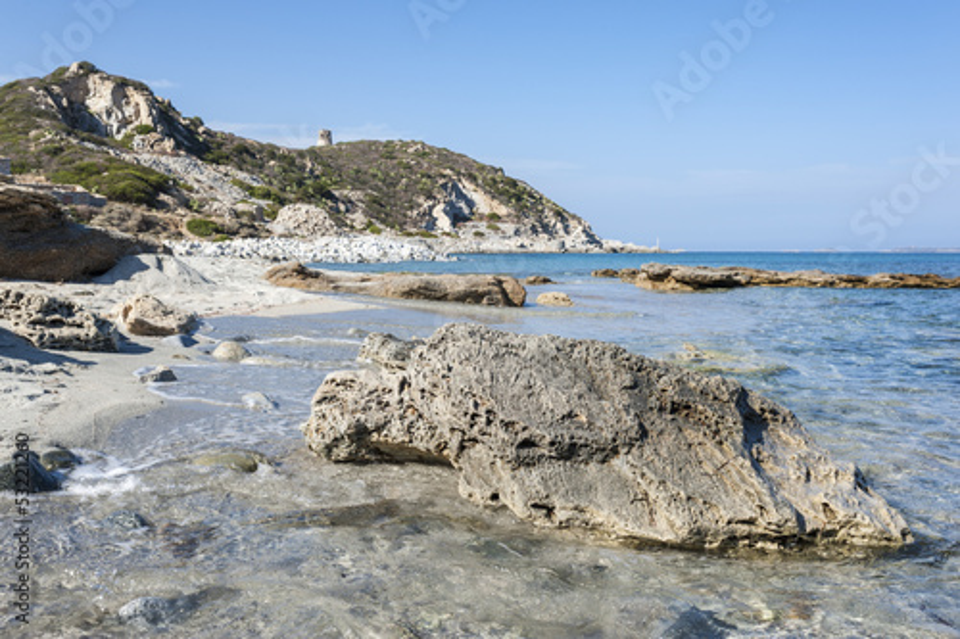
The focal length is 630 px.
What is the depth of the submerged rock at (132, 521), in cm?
349.6
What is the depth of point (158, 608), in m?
2.645
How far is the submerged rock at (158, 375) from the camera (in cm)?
645.7
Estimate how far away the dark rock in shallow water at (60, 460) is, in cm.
418.0
